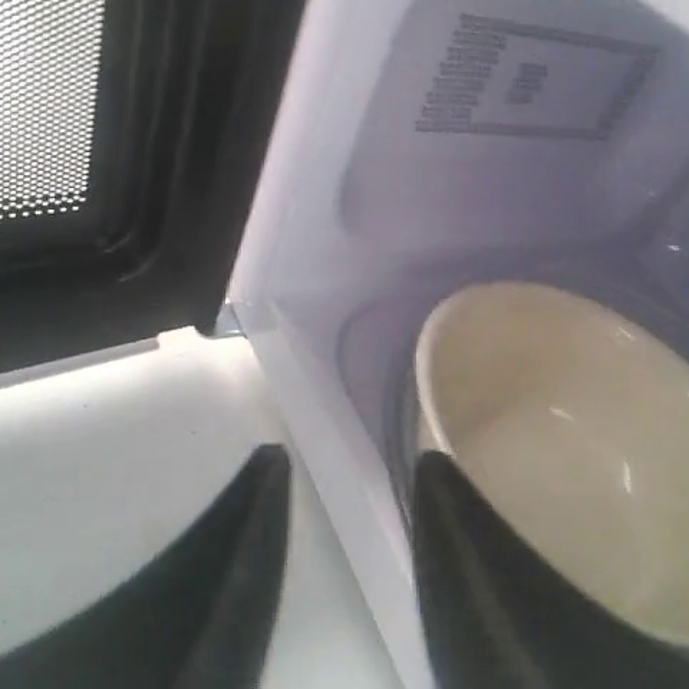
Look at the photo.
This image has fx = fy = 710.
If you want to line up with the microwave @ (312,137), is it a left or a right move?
left
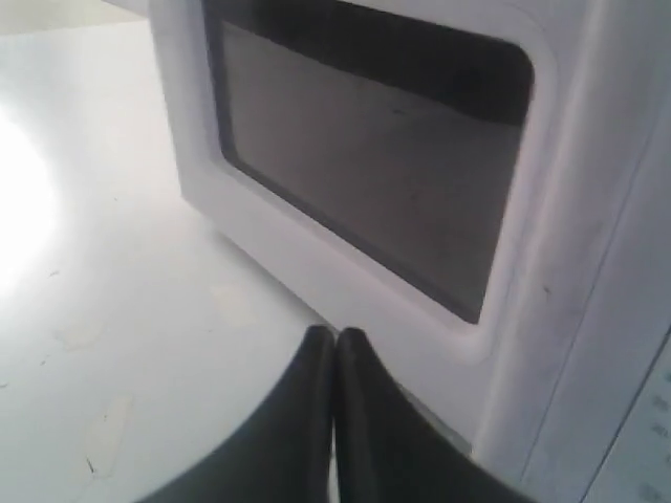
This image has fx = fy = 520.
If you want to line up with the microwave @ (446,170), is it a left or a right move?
right
